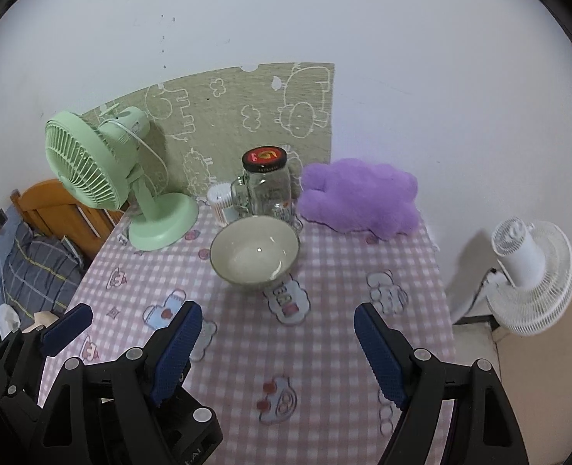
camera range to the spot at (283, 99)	36.6 centimeters
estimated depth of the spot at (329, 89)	34.3 centimeters
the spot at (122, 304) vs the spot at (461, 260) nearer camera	the spot at (122, 304)
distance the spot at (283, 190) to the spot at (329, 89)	19.5 centimeters
